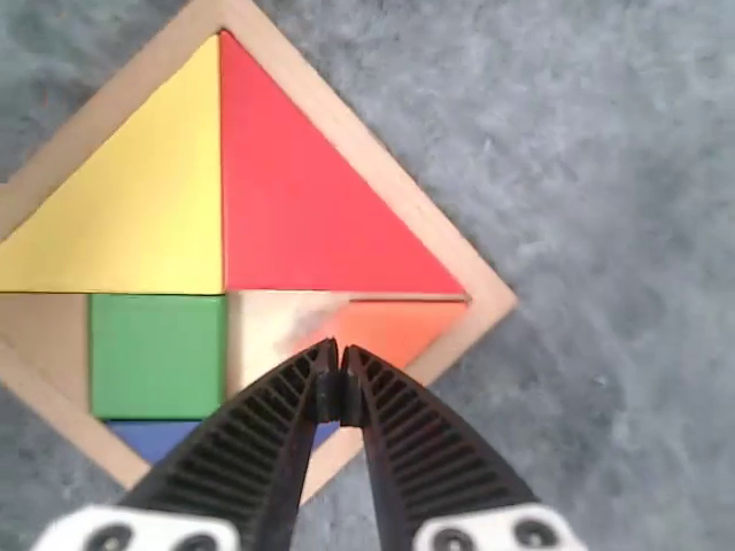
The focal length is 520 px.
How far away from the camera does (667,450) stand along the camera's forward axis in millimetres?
173

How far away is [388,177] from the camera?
0.487 feet

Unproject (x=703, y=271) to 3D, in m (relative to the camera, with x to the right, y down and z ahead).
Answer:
(0.104, -0.001, 0.167)

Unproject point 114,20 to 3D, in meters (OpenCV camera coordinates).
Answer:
(-0.072, -0.069, 0.140)

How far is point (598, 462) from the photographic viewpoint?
17.1cm

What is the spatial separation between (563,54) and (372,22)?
2.25 inches

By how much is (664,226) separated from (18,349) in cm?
19.3

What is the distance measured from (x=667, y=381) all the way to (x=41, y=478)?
0.198m

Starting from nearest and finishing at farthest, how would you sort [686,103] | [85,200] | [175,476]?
[175,476]
[85,200]
[686,103]

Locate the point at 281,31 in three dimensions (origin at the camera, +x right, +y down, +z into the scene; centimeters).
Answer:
(-2.7, -6.8, 14.5)

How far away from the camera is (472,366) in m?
0.163

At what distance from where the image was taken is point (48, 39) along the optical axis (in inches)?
5.49

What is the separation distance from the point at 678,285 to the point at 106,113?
0.582 ft

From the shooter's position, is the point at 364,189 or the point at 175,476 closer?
the point at 175,476

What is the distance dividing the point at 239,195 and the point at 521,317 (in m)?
0.093

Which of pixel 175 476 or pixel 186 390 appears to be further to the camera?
pixel 186 390

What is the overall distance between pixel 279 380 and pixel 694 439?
0.474 ft

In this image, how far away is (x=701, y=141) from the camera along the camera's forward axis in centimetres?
16.2

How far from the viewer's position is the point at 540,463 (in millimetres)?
169

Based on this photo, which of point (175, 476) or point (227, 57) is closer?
point (175, 476)

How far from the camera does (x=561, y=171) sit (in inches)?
6.24

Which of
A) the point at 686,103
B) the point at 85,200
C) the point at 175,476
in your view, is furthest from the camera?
the point at 686,103

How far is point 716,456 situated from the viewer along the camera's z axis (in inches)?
6.92
